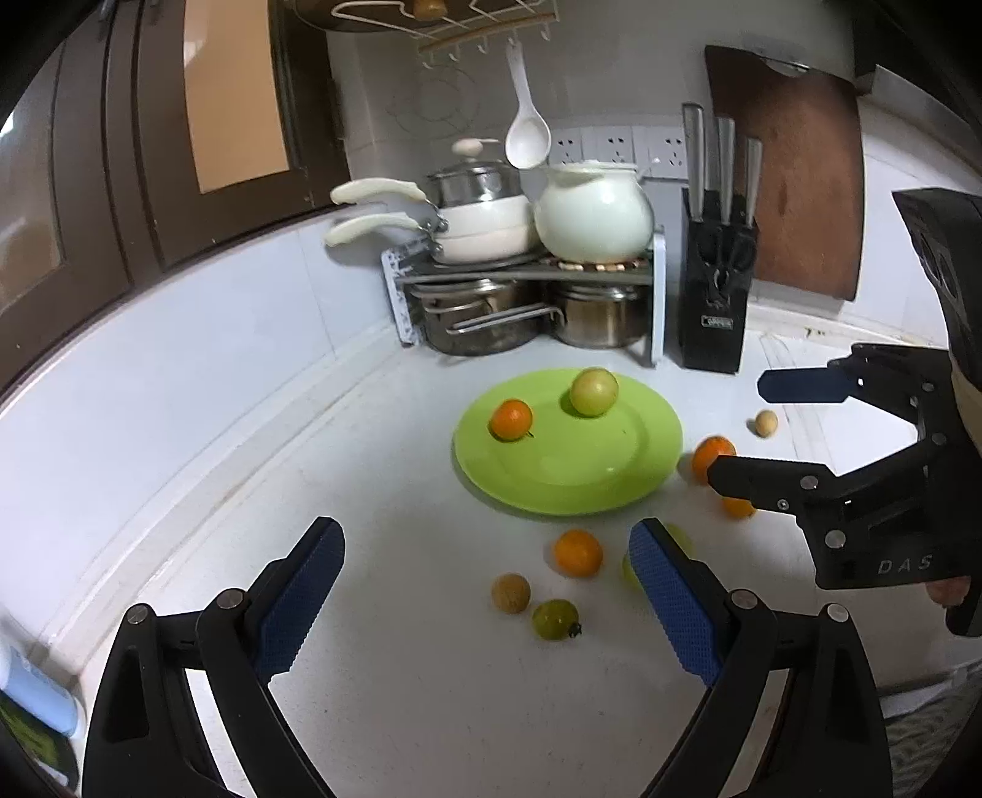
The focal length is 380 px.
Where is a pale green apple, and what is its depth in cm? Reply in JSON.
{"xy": [594, 391], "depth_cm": 36.3}
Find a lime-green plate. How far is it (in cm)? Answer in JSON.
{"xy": [583, 473], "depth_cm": 32.2}
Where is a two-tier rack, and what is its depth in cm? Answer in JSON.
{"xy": [528, 277], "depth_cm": 44.9}
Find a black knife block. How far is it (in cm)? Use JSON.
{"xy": [715, 307], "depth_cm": 38.9}
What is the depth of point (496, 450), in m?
0.358
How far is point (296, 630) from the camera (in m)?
0.072
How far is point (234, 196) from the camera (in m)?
0.353
